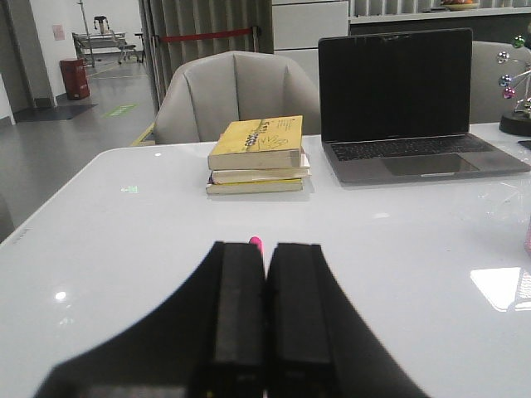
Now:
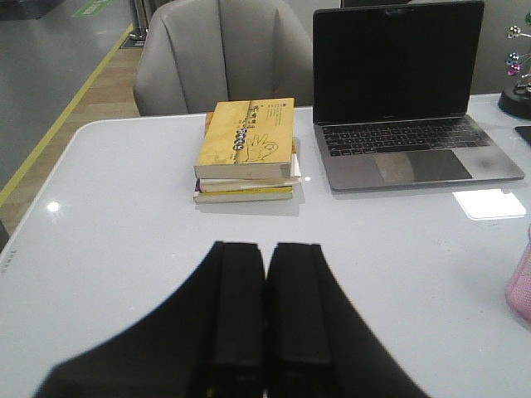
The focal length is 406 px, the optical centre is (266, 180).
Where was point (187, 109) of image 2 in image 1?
hidden
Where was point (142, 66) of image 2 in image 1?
[163, 110]
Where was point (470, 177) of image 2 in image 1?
[478, 170]
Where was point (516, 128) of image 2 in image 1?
[519, 142]
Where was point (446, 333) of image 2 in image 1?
[466, 276]
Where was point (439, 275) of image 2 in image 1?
[454, 236]
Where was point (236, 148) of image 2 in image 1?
[247, 144]
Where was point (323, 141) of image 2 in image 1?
[332, 152]
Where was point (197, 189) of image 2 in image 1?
[209, 182]
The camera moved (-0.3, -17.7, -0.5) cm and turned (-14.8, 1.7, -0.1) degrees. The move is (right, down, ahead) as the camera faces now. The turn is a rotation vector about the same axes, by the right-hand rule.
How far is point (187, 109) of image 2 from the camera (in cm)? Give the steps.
Match in image 1: hidden, so can't triangulate
Depth ≈ 110.2 cm
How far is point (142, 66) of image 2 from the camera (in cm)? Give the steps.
Match in image 1: (163, 110)
Lens distortion: small
With the camera's turn undone = (163, 110) rotated by (14.8, -1.7, 0.1) degrees = (141, -7)
Disparity in y = -7 - 66 = -73 px
Pixels from centre = -7 - 180 = -187 px
Depth = (focal length · move down - pixels from centre · move ahead) / disparity = (406 · (-17.7) - (-187) · (-0.5)) / (-73) = (-7186.2 - 93.5) / (-73) = -7279.7 / (-73) = 99.7 cm
